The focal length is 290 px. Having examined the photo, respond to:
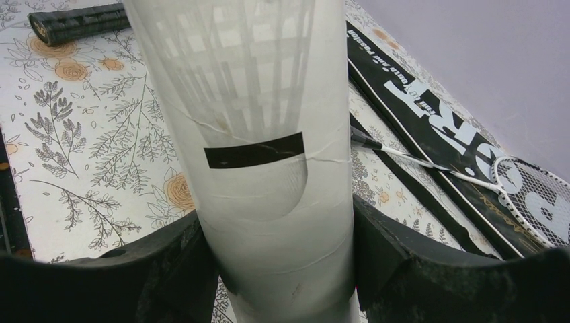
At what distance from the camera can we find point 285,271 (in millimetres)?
91

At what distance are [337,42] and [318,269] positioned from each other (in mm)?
68

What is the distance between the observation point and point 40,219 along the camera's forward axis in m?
0.206

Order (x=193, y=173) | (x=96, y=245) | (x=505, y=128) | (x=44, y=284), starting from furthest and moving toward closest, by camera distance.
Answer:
(x=505, y=128), (x=96, y=245), (x=193, y=173), (x=44, y=284)

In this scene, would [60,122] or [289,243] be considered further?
[60,122]

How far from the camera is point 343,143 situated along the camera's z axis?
0.274 ft

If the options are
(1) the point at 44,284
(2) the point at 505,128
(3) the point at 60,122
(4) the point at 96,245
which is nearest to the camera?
(1) the point at 44,284

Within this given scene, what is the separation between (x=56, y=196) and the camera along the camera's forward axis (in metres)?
0.219

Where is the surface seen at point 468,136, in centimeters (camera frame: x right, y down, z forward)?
(31.5, -4.9, 50.2)

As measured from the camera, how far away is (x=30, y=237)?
0.649 ft

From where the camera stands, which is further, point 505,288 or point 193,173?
point 193,173

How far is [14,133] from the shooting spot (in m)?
0.233

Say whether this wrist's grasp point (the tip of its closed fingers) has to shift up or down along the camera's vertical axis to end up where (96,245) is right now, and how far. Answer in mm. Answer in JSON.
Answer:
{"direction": "down", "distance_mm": 41}

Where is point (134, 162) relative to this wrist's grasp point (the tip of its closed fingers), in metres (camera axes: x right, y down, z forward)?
(-0.136, -0.020, 0.108)

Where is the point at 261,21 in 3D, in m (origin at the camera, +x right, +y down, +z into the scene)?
(-0.005, -0.030, 0.060)

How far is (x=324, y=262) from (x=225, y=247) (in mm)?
32

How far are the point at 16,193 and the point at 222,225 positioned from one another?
219mm

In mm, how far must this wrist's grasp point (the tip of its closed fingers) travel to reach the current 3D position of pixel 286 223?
67

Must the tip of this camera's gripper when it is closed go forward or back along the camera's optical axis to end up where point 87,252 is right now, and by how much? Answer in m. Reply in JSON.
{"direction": "forward", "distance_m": 0.056}

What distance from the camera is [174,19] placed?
0.060m

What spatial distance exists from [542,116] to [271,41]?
0.662m

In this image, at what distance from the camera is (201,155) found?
74 millimetres

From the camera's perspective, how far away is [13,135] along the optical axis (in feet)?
0.762

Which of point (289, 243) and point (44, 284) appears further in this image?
point (289, 243)

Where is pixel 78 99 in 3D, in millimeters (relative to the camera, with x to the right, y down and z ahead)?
(-198, -62, 273)

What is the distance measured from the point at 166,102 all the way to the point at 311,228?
0.052 metres
